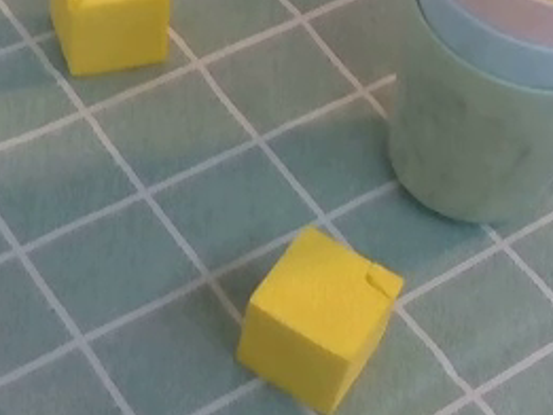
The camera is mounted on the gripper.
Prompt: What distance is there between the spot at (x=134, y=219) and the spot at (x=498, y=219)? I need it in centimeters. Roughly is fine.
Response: 12cm.

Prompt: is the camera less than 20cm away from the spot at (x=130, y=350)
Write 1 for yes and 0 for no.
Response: 0

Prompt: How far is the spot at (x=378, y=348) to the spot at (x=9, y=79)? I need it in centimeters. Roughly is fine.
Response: 16cm.

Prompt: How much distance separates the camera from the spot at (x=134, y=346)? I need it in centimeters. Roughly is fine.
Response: 40cm.

